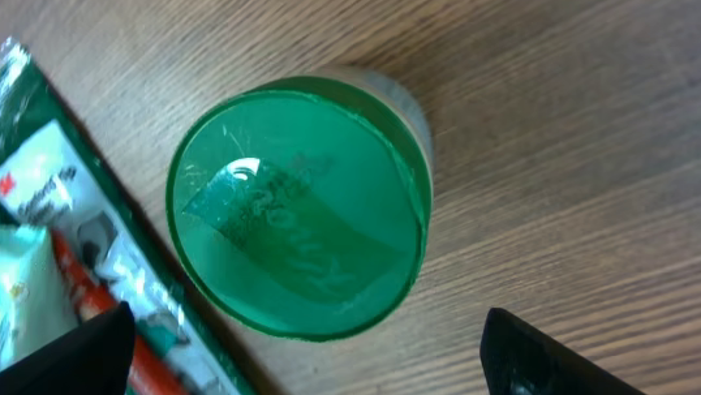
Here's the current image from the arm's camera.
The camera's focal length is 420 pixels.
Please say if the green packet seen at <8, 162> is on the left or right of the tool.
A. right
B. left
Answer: B
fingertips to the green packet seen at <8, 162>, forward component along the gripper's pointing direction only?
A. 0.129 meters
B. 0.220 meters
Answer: A
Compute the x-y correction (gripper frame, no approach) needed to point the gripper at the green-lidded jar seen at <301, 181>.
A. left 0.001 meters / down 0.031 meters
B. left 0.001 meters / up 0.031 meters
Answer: B
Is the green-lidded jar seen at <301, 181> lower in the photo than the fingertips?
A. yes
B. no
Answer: B
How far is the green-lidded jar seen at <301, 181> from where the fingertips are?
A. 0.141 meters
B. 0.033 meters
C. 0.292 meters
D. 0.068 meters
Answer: B
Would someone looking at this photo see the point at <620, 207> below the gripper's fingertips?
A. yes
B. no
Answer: B
